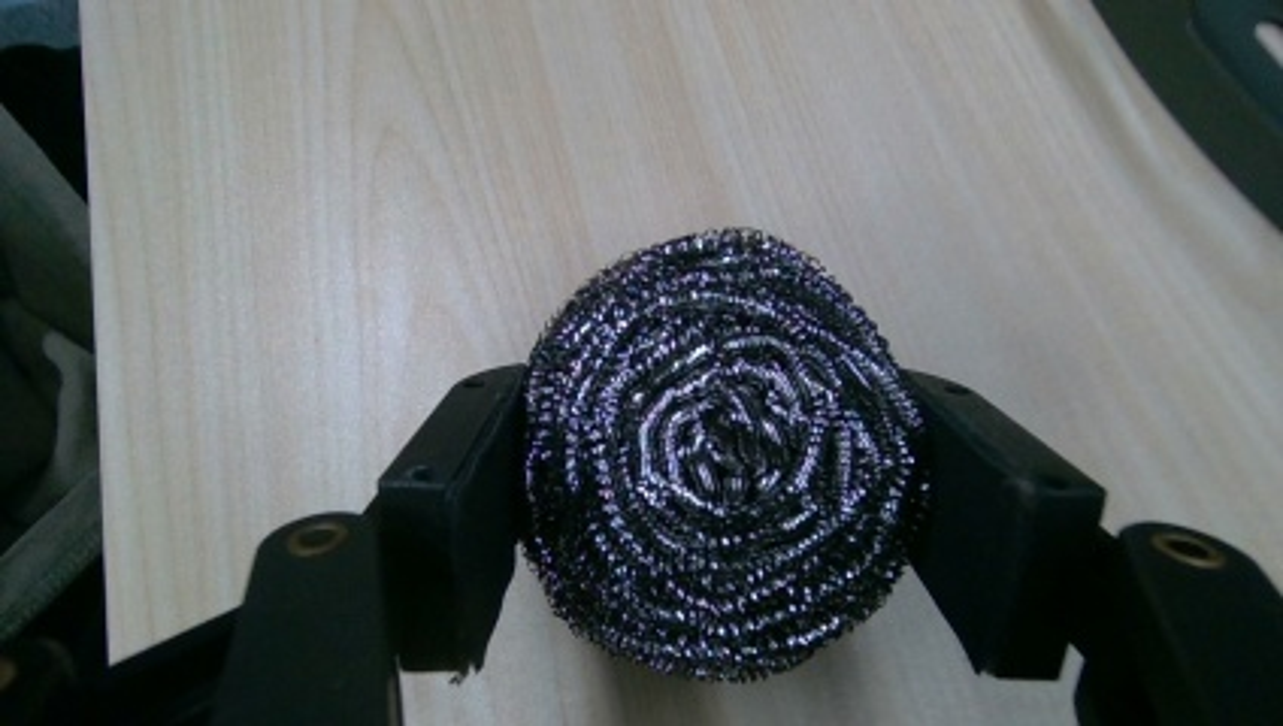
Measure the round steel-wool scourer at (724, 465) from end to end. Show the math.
True size ~ 5.2 cm
Edges: (724, 231), (724, 679)
Size in pixels = 679 - 231 = 448 px
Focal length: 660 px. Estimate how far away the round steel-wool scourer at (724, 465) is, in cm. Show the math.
Depth = focal length * true size / size in pixels = 660 * 5.2 / 448 = 7.7 cm
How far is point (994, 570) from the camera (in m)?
0.068
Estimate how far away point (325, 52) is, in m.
0.156
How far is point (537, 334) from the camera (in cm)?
13.5
